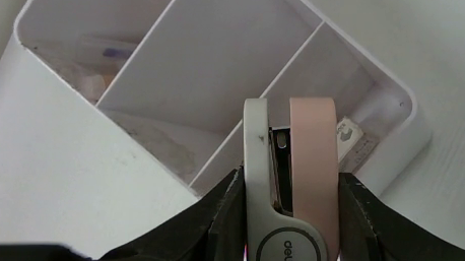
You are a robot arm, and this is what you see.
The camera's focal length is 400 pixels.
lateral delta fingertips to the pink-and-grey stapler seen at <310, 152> Right: 0.006 meters.
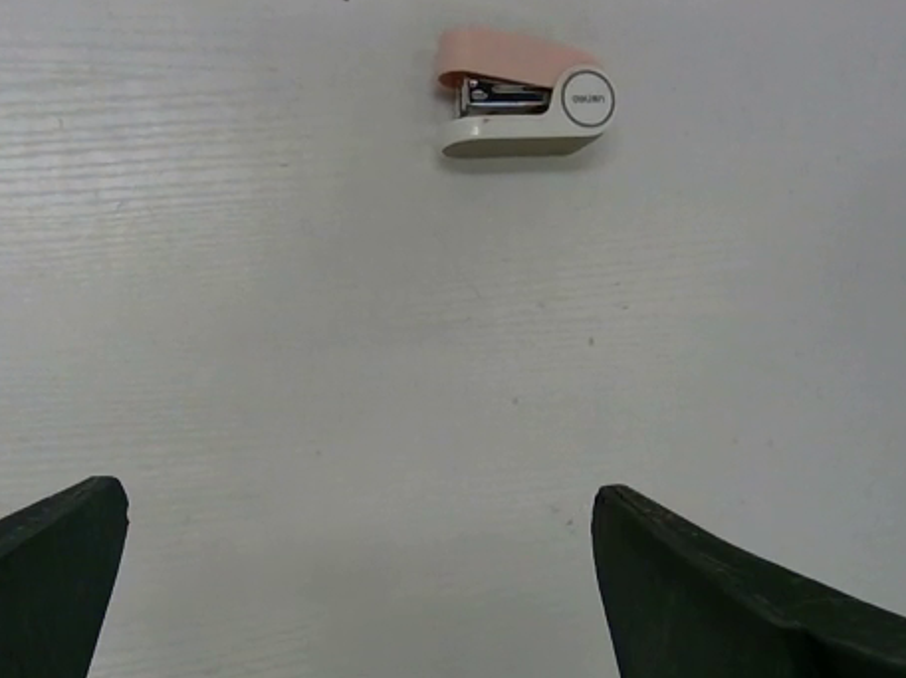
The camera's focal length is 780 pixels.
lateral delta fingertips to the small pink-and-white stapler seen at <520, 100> Right: 0.054 meters.
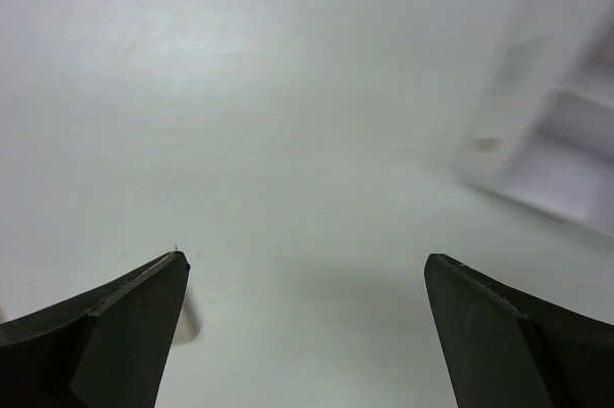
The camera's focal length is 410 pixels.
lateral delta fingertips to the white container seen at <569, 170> Right: 0.166 meters.
